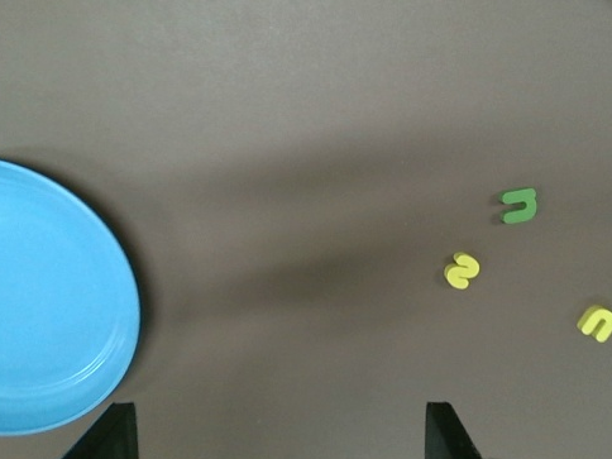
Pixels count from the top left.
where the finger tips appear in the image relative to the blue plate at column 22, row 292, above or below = below
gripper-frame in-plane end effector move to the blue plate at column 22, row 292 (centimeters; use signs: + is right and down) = (-19.1, -0.3)
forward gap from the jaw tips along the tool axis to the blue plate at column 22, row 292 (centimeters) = 17.2
